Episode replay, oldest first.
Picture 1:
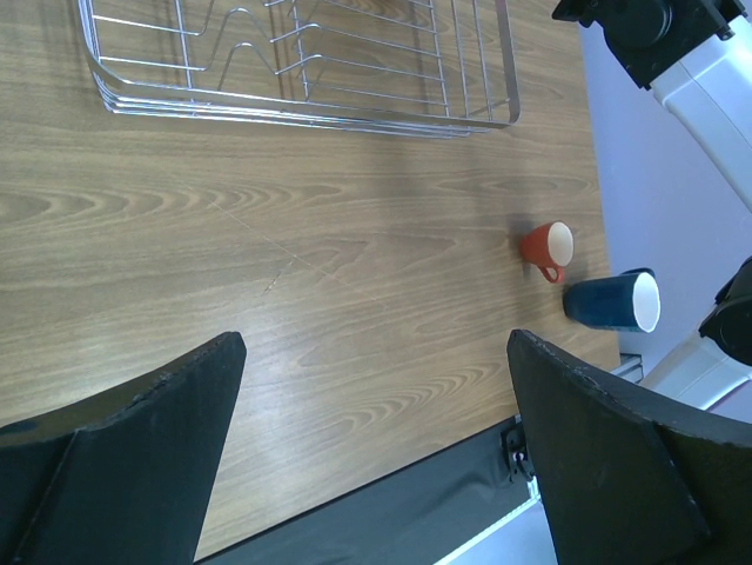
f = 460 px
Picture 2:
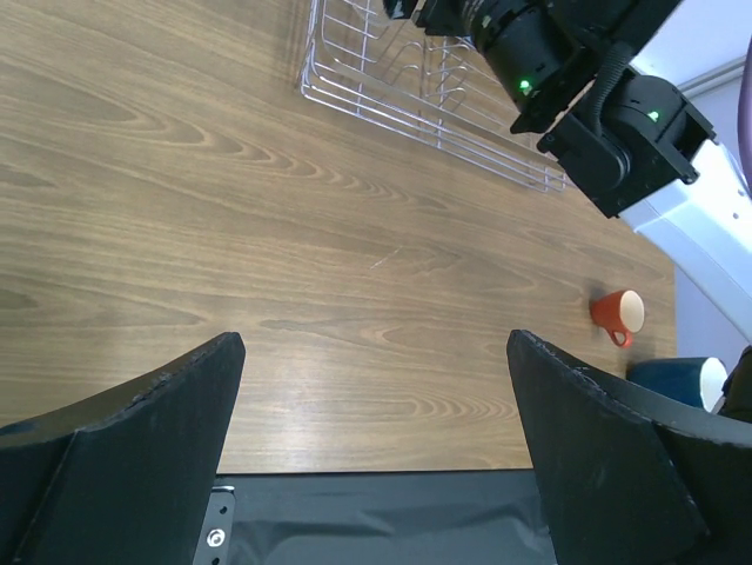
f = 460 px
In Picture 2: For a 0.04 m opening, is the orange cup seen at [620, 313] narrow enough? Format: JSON {"estimate": false}
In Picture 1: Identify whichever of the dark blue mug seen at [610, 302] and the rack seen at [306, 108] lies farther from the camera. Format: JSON {"estimate": "dark blue mug"}
